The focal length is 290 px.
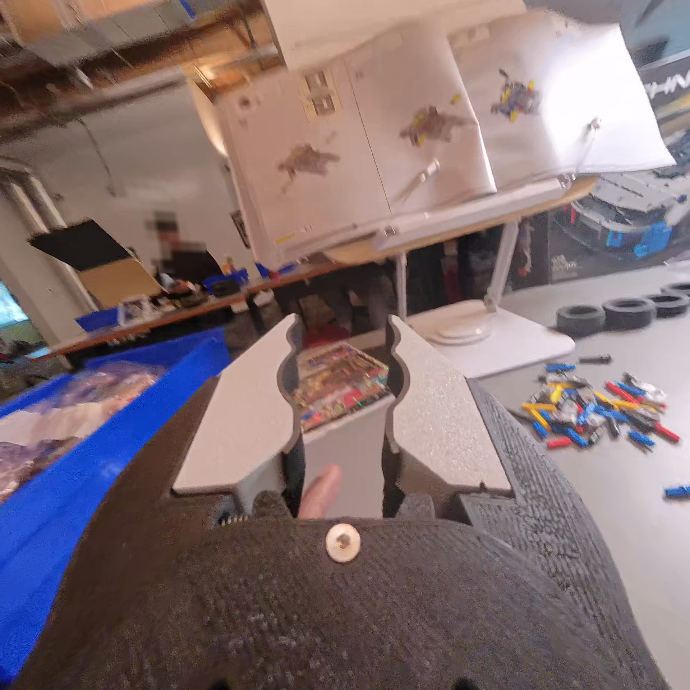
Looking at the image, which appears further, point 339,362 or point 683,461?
point 339,362

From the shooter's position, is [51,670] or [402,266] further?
[402,266]

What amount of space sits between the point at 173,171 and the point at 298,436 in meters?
4.919

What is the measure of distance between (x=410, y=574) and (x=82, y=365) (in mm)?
2162

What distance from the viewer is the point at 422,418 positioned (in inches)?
3.12

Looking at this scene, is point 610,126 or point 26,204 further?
point 26,204

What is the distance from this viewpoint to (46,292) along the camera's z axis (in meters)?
3.776

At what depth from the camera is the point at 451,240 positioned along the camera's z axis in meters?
1.914

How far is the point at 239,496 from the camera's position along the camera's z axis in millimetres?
62

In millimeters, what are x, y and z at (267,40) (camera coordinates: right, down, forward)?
(-919, -3617, 3434)

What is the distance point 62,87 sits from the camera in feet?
9.186

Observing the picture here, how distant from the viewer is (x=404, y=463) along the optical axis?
70 mm

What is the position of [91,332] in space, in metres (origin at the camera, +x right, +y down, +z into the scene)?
(-1.549, -0.074, 1.769)

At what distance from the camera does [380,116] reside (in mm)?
303

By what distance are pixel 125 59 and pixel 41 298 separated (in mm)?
2950

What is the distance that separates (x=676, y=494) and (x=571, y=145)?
0.328m

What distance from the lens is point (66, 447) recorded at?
0.262m

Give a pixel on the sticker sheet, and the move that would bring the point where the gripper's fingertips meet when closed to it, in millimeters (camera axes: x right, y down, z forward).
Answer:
(339, 384), offset (-7, 65, 217)
